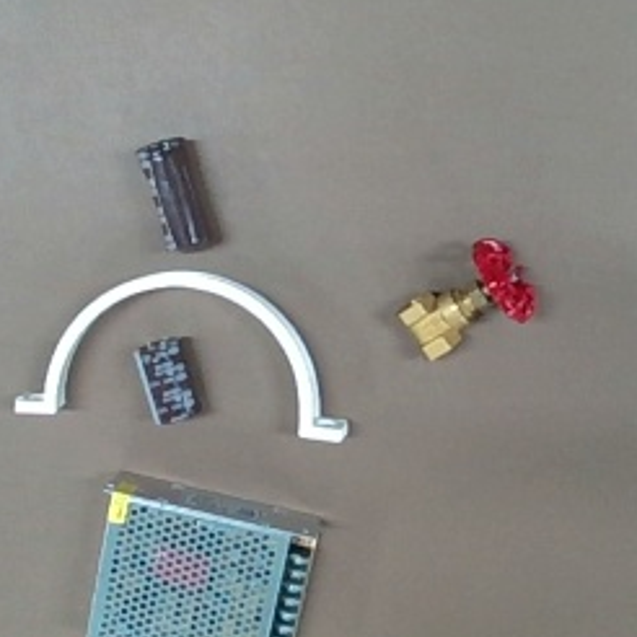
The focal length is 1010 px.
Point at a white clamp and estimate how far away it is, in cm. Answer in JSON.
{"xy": [319, 428], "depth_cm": 59.4}
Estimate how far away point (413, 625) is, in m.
0.64
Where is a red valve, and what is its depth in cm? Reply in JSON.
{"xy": [503, 280], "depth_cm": 55.3}
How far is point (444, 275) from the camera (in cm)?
59.5
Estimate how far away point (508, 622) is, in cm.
63.2
